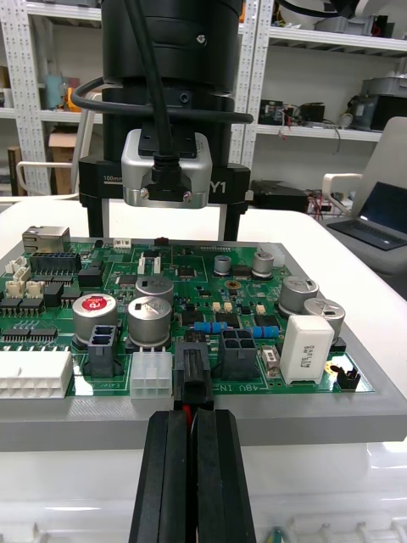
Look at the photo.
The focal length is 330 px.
If you swept your gaze across the photo from one side edge to the other, which edge, right or left, should you start from to reach the white relay block @ <307, 345> as late as possible?
Answer: left
Suppose the lens faces north horizontally: is the white relay block @ <307, 345> more to the west or east of the image centre?
Answer: east
